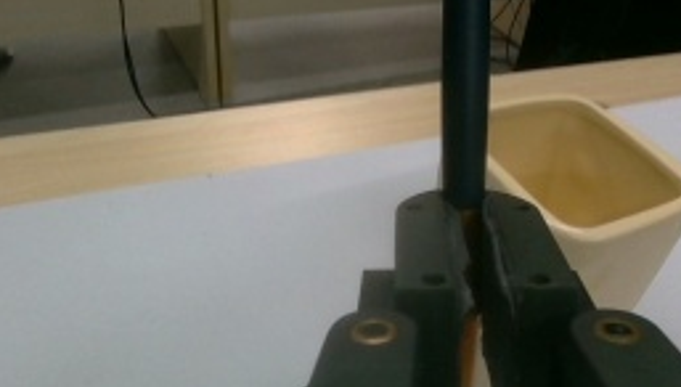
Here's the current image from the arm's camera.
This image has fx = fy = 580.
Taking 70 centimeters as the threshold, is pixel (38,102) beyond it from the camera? yes
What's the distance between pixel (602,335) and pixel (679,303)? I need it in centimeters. 29.7 centimeters
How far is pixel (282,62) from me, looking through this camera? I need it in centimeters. 175.5 centimeters
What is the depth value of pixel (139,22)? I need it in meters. 1.365 meters
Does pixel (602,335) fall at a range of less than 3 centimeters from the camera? no
